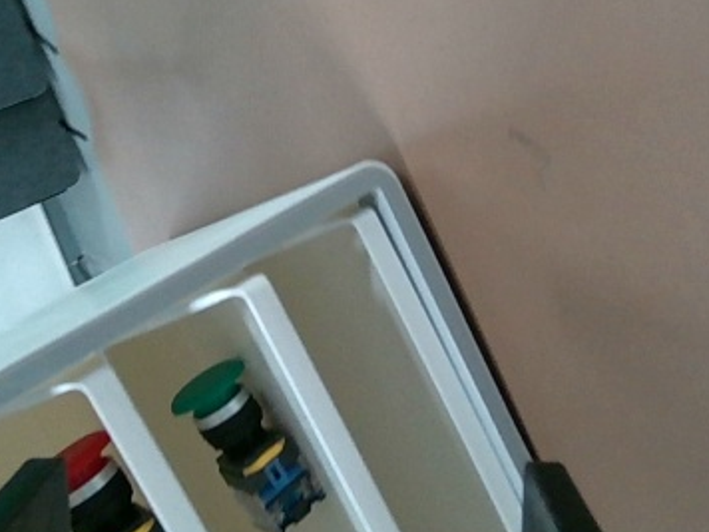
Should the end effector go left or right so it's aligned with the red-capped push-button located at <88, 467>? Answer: left
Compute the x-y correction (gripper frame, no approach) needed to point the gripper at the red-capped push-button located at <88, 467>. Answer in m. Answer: left: 0.095 m and down: 0.056 m
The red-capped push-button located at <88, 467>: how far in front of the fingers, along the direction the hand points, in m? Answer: 0.147 m
